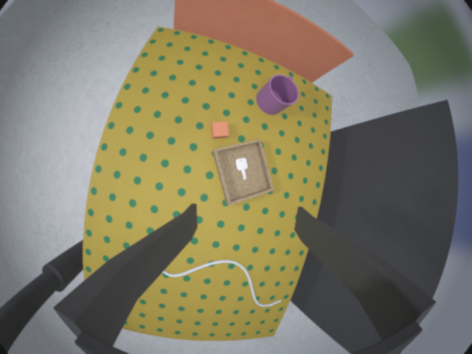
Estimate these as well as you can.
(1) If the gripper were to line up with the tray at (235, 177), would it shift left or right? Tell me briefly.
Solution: Confirmed: left.
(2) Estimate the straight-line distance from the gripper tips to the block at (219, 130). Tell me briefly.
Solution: I estimate 292mm.
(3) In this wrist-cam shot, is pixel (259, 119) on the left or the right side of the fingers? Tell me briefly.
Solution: That's right.
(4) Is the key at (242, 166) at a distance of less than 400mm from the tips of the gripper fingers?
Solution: Yes
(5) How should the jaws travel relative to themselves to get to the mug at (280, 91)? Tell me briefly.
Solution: The fingertips need to go 110mm to the right, 207mm up and 351mm forward.
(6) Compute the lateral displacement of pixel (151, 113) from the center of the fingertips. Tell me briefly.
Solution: Should be 211mm to the left.
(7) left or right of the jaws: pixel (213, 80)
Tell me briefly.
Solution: From what I can see, left.
